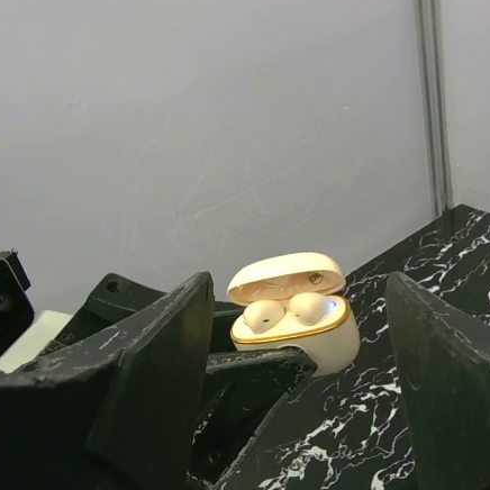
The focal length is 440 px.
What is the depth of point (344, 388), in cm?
58.5
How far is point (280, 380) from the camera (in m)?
0.181
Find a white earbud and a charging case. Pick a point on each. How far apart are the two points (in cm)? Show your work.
White earbud: at (263, 315), depth ≈ 18.2 cm
Charging case: at (275, 279), depth ≈ 18.5 cm
Gap across the image ≈ 1.5 cm
Depth gap = 18.5 − 18.2 = 0.3 cm
Straight-line distance = √(gap across the image² + depth gap²) = √(1.5² + 0.3²) = 1.5 cm
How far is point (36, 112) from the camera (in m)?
0.508
